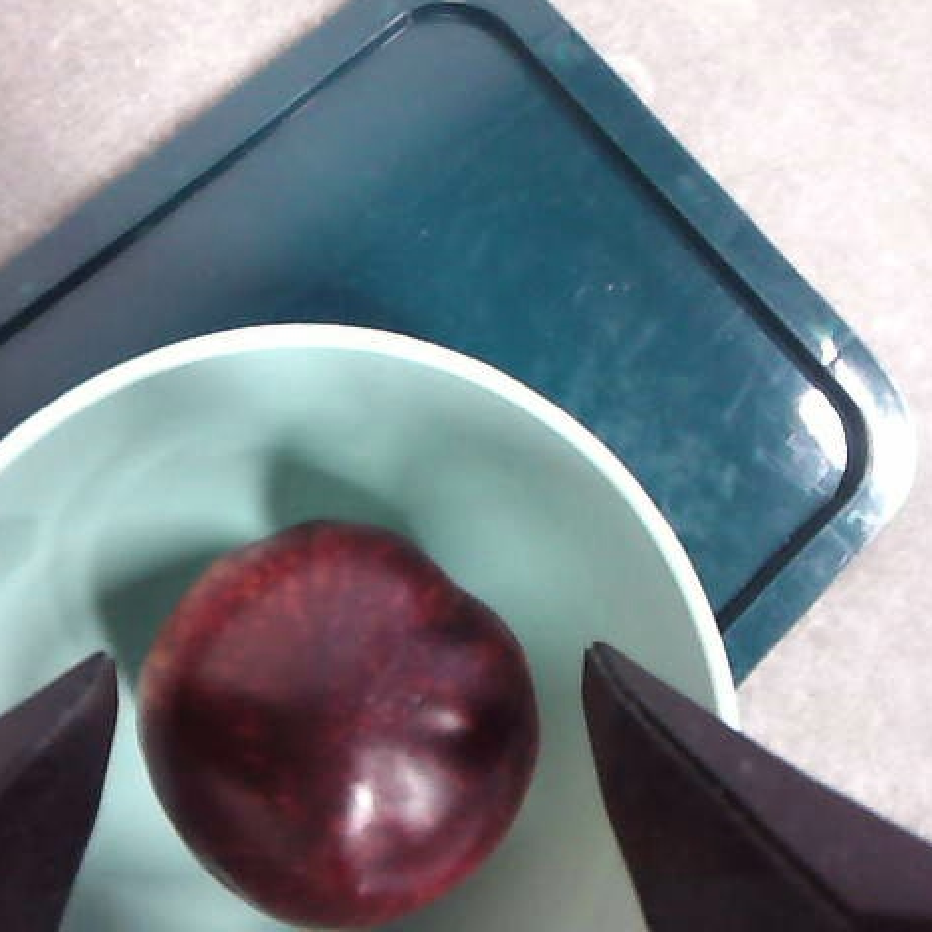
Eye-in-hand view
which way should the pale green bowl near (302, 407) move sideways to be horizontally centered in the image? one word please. Right.
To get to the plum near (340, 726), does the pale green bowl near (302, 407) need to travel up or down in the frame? Down.
